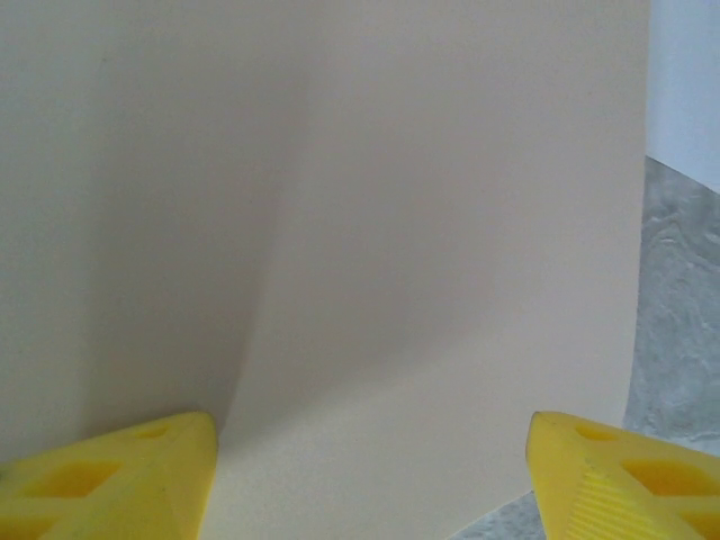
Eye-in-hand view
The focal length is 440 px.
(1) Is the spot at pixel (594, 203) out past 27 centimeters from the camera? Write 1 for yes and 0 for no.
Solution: 0
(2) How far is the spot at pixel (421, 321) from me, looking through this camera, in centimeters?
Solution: Close to 12.0 centimeters.
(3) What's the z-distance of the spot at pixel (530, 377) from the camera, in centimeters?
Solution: Close to 14.6 centimeters.
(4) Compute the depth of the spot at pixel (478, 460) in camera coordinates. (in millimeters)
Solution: The spot at pixel (478, 460) sits about 139 millimeters away.
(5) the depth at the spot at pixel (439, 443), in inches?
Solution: Roughly 5.1 inches from the viewpoint.
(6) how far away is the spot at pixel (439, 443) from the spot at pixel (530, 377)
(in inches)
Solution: About 1.6 inches apart.
